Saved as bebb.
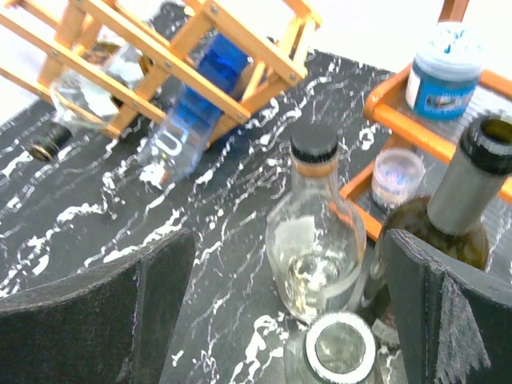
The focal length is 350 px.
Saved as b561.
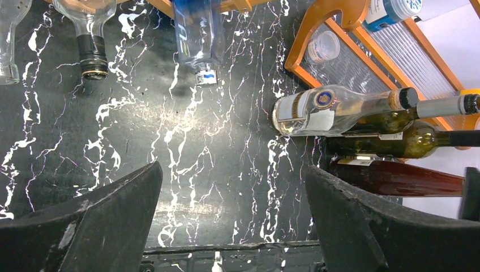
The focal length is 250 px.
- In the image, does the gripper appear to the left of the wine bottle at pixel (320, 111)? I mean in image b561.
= Yep.
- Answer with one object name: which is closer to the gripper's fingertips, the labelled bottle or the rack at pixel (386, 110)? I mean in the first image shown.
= labelled bottle
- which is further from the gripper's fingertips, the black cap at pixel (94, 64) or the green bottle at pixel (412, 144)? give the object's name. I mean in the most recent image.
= green bottle
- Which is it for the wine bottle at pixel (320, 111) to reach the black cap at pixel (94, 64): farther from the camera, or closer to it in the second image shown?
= closer
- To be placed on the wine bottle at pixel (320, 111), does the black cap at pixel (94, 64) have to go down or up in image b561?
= down
